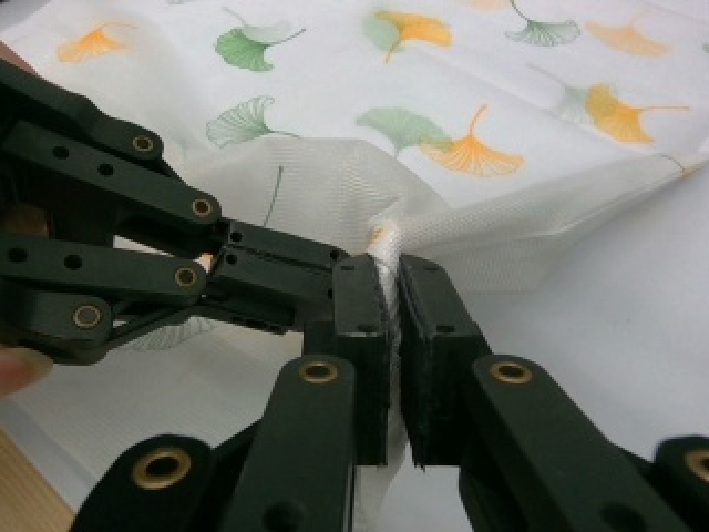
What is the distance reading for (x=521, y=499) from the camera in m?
0.055

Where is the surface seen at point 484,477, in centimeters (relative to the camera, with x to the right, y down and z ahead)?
(1.9, 3.1, 7.0)

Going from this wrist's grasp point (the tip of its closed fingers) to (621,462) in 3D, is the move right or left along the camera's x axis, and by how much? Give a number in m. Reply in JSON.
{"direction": "right", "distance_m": 0.024}

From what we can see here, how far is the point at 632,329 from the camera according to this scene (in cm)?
19.0

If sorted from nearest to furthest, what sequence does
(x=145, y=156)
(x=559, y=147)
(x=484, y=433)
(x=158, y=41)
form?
(x=484, y=433), (x=145, y=156), (x=559, y=147), (x=158, y=41)

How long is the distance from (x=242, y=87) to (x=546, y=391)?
25.4 cm

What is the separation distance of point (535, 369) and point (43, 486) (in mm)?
157

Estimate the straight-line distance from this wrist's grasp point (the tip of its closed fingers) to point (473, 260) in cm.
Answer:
6.3

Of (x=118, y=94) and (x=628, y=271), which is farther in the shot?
(x=118, y=94)

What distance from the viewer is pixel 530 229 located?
0.562 ft

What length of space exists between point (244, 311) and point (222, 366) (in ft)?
0.214

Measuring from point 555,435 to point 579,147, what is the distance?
228 mm

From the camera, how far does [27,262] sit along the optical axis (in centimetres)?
10.3

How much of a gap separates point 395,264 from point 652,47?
0.972 feet

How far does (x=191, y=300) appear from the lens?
0.383 feet

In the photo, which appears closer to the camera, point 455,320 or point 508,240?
point 455,320

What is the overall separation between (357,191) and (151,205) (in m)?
0.065

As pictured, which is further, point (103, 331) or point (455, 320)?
point (103, 331)

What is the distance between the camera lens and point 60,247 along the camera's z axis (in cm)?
10.7

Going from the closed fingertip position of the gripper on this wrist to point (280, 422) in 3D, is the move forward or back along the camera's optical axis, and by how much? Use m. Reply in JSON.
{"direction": "back", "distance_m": 0.053}

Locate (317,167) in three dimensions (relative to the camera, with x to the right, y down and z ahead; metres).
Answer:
(-0.013, -0.034, 0.165)

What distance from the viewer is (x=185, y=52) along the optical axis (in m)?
0.290

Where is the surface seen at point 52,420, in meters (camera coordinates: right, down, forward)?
(-0.103, 0.053, 0.161)

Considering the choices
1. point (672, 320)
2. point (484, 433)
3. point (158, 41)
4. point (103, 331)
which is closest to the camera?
point (484, 433)

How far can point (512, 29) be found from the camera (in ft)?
1.031

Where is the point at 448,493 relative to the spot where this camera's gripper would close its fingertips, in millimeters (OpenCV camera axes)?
(24, 65, 40)

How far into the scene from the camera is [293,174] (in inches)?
6.62
